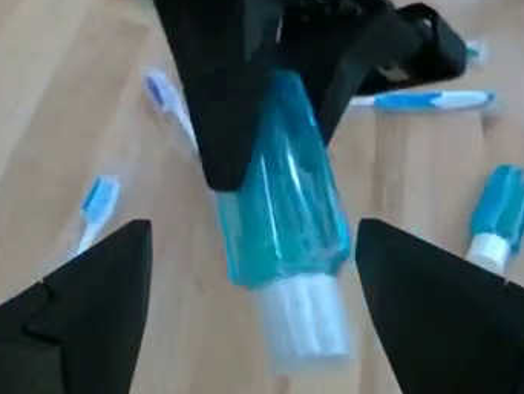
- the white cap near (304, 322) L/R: Right
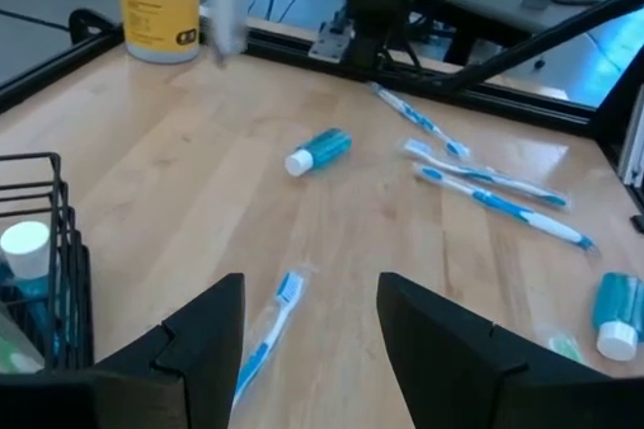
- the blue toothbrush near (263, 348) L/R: Left
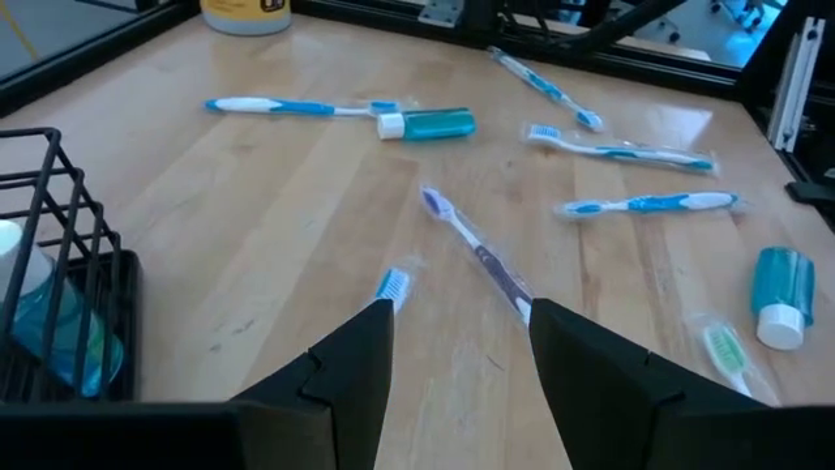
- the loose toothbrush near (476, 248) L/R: Right
